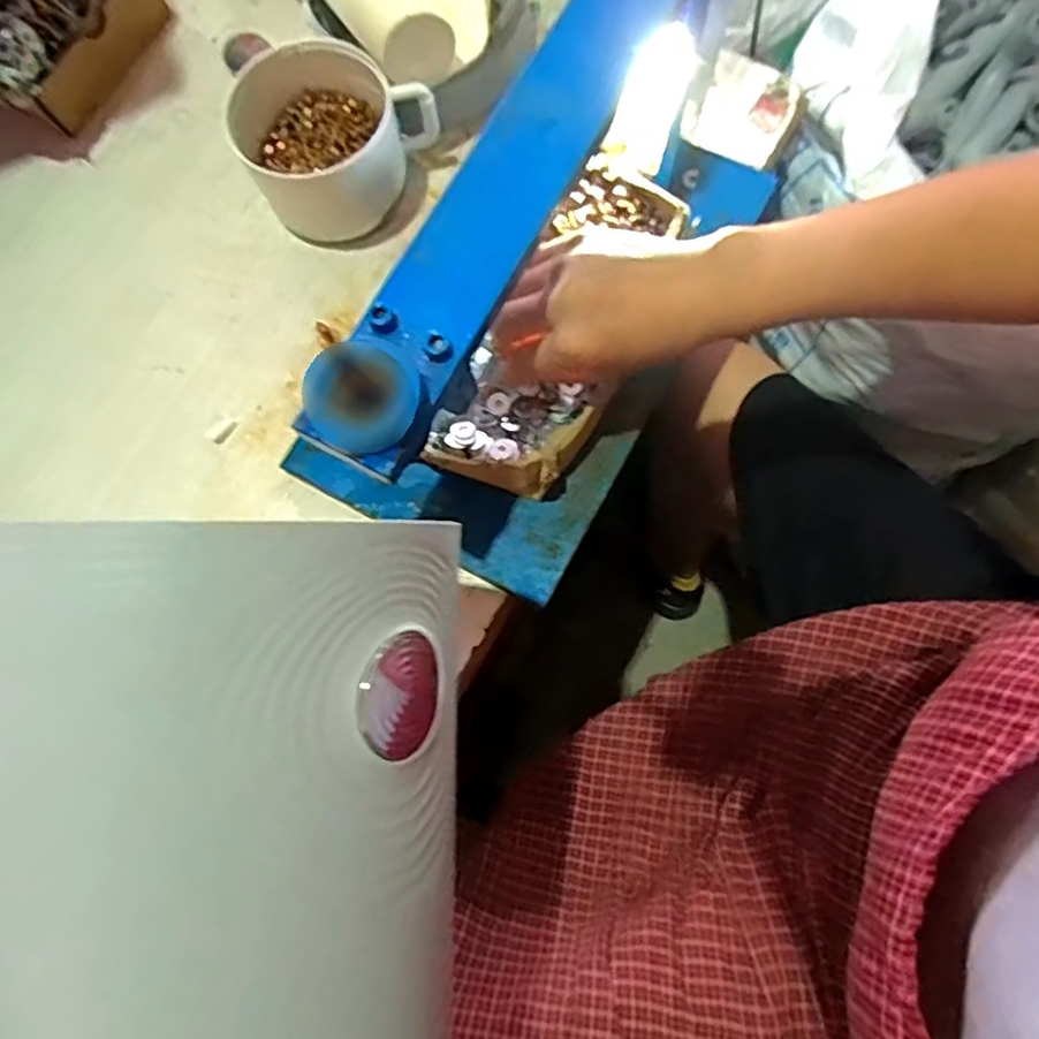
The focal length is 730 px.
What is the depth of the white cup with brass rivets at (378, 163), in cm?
51.4
